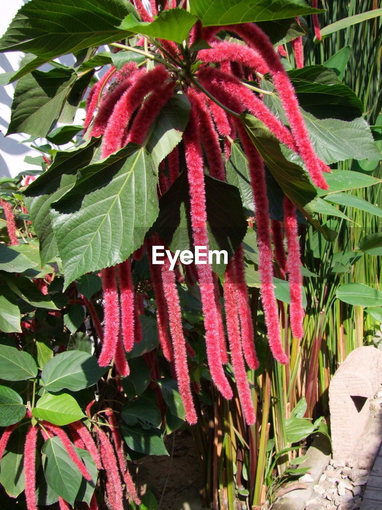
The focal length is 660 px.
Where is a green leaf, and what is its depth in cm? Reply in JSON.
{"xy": [106, 212], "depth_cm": 77.1}
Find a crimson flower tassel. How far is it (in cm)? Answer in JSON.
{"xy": [203, 269], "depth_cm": 74.2}
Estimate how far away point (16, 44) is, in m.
0.761
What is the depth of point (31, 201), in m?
0.865
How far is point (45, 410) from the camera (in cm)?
104.1
